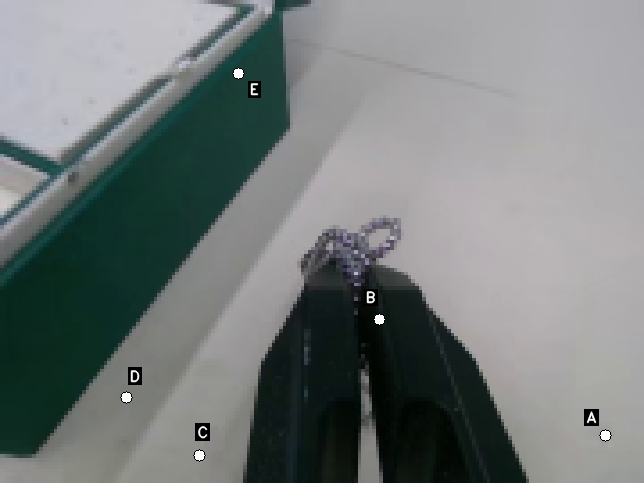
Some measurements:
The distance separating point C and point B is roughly 8.9 cm.
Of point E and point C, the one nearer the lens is point C.
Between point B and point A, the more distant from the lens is point A.
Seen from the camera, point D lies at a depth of 13.3 cm.
